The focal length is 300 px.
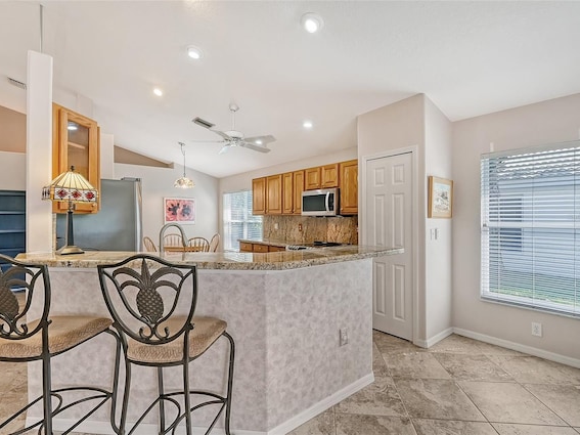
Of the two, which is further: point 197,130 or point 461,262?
point 197,130

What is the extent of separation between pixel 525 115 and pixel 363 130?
152 cm

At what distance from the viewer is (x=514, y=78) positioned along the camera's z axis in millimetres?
2658

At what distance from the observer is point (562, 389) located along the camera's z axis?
7.90 feet

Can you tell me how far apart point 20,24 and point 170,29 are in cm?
151

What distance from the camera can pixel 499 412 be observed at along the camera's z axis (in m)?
2.11

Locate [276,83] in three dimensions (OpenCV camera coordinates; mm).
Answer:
(-144, -1383, 3135)

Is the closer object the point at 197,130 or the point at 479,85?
the point at 479,85

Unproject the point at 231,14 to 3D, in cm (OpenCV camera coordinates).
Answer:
(-45, -153, 228)

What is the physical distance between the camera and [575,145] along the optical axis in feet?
9.03

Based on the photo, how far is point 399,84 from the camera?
2.92 m

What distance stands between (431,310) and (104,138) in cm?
480

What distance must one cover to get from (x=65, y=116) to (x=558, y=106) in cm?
436

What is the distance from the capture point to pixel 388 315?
3438mm

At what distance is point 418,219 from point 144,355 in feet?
8.87

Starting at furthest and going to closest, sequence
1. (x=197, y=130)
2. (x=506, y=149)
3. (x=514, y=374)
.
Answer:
1. (x=197, y=130)
2. (x=506, y=149)
3. (x=514, y=374)

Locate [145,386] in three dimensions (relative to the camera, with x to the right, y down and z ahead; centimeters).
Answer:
(-86, 100, 178)

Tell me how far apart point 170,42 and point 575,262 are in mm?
4106

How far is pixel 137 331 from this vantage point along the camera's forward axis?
1.77m

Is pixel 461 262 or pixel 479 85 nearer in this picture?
pixel 479 85

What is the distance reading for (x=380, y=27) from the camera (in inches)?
87.8

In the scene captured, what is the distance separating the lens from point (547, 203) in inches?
115

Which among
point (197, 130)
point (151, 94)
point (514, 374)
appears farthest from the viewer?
point (197, 130)
